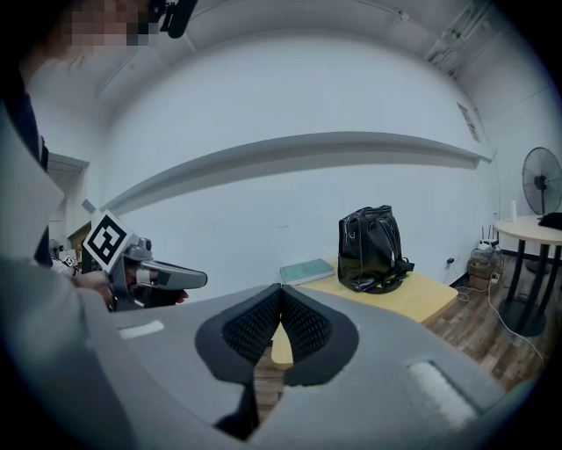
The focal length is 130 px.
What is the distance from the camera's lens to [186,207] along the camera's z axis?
2.802 feet

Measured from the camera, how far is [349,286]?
447 millimetres

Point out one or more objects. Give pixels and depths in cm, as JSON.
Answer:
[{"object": "bag", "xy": [370, 248], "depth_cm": 39.7}]

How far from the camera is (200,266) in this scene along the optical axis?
0.874m

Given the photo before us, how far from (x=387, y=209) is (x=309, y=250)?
1.643ft

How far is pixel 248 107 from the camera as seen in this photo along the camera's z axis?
2.012 feet

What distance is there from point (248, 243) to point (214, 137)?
0.676 m

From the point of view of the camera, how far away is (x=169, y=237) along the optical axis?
883 mm

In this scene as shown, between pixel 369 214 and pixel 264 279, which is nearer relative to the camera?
pixel 369 214

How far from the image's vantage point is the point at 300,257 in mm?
819

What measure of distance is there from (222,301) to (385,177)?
104.4cm

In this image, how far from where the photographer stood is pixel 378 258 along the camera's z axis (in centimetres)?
39.7

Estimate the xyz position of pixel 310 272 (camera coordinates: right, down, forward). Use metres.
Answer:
(0.142, 0.248, 0.612)

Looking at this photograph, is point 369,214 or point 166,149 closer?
point 369,214

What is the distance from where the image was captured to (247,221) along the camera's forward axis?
827 mm

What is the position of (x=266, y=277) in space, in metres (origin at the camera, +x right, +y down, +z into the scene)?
(-0.097, 0.376, 0.843)

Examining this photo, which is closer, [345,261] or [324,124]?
[345,261]

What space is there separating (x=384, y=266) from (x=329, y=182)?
1.819 ft
